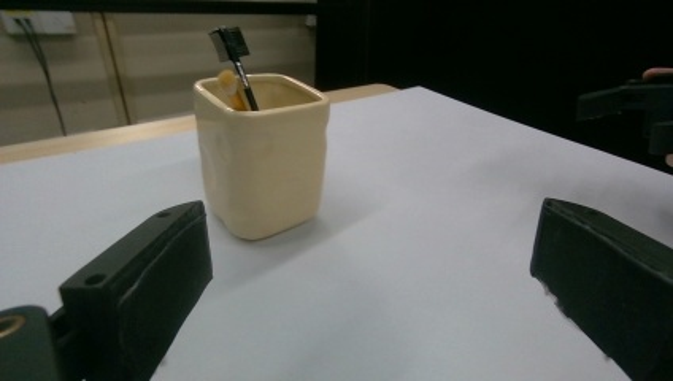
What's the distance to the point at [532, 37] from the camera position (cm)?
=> Estimated at 96 centimeters.
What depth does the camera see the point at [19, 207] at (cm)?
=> Roughly 28 centimeters.
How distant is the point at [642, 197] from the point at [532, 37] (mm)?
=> It comes to 734 millimeters.
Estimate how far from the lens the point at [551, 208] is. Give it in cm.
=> Approximately 9 centimeters.
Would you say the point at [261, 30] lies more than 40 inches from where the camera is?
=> yes
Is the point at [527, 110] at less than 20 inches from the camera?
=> no
